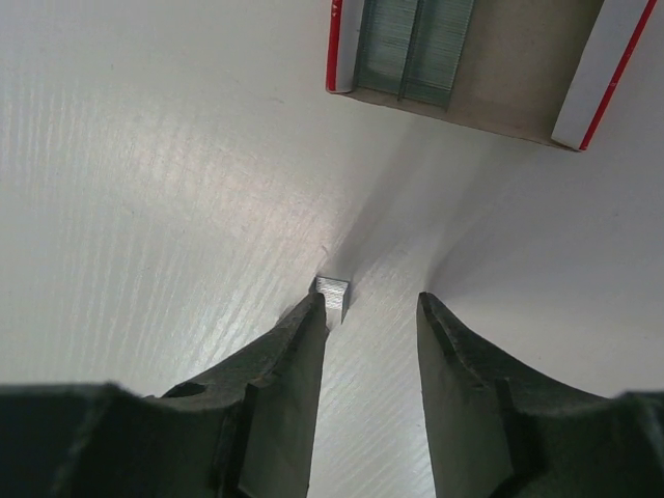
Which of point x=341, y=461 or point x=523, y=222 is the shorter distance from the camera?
point x=523, y=222
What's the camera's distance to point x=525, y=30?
10.3 centimetres
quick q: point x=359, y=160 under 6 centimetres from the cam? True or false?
false
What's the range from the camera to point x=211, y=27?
12.5 centimetres
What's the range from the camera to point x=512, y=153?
11.9 centimetres
